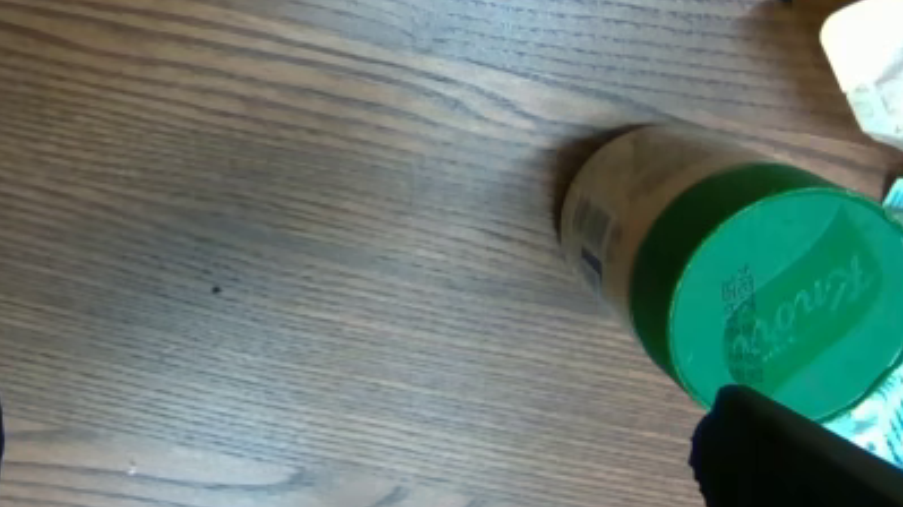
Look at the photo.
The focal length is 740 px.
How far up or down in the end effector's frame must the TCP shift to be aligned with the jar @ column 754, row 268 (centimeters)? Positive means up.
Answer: -3.1
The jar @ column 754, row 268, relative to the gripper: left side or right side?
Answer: right
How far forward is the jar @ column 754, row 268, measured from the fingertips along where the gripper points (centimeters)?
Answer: 7.8
